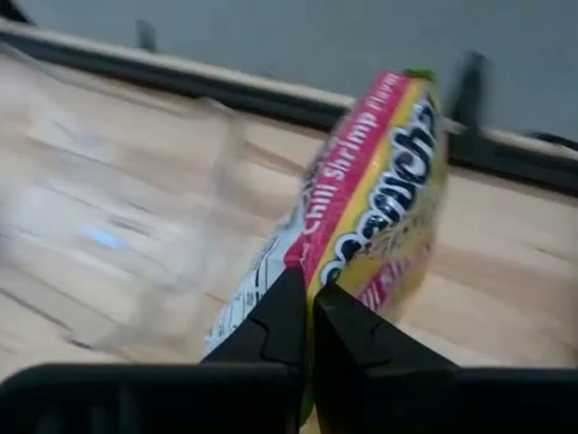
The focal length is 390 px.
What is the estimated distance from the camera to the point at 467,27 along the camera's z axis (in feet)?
1.541

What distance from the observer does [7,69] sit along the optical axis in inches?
18.25

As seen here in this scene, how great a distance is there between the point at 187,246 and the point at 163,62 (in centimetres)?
21.4

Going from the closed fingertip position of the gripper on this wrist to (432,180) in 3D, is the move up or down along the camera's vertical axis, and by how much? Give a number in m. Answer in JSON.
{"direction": "up", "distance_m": 0.030}

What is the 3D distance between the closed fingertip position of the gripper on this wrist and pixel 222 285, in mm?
224

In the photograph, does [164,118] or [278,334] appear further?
[164,118]

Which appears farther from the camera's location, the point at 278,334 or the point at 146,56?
the point at 146,56

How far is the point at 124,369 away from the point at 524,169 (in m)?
0.351

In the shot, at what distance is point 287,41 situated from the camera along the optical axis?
52.6 cm

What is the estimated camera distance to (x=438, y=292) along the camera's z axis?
0.302m

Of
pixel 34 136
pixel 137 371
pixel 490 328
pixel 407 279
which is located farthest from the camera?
pixel 34 136

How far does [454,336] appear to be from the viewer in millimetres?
288

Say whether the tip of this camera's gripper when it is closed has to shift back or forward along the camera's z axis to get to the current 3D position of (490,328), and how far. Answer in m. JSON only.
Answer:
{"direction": "forward", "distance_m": 0.179}

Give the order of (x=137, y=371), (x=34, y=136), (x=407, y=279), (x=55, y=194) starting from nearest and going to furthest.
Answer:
(x=137, y=371), (x=407, y=279), (x=55, y=194), (x=34, y=136)

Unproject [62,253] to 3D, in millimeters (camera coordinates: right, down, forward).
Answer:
(-211, 34, 352)

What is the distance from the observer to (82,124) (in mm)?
411

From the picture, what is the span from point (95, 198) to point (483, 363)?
14.10 inches

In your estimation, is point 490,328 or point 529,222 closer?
point 490,328

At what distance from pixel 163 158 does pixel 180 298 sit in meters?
0.143

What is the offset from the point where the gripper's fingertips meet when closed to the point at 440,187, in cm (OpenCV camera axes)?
(4.3, -2.9, 1.8)

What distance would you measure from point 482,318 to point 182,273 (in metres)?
0.237

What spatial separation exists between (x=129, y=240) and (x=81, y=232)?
0.052 metres

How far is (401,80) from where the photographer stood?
12.8 centimetres

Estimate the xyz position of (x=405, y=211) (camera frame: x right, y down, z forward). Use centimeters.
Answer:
(3.3, -0.2, 11.3)

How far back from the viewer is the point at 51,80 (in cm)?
44.6

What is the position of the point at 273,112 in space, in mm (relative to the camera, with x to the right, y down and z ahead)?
(-15, -100, 376)

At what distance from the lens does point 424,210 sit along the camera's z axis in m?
0.122
